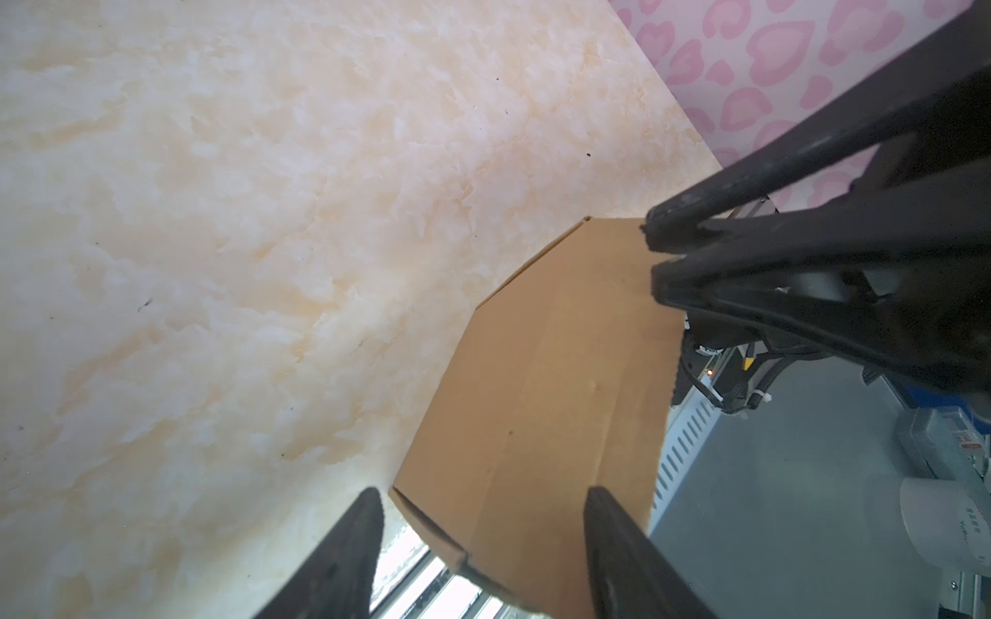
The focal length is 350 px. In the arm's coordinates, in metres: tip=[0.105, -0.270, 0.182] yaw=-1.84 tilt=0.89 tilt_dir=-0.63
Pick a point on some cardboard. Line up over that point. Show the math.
Cardboard: pixel (545, 420)
Going straight down, the gripper lands at: (386, 467)
Error right in the image ≈ 0.028 m
Error up in the image ≈ 0.022 m
Image right, in the arm's axes = (cos(yaw), sin(yaw)) = (cos(-1.84), sin(-1.84)) = (-0.266, -0.964)
Image up, in the arm's axes = (-sin(yaw), cos(yaw)) = (0.964, -0.266)
Move = error right · image right + error up · image up = 0.028 · (-0.266, -0.964) + 0.022 · (0.964, -0.266) = (0.014, -0.033) m
Goal = tip + move = (0.105, -0.270) + (0.014, -0.033) = (0.119, -0.303) m
Length of the move = √(0.014² + (-0.033)²) = 0.036 m
Already lined up (within 0.02 m)? 0.036 ≥ 0.02, so no
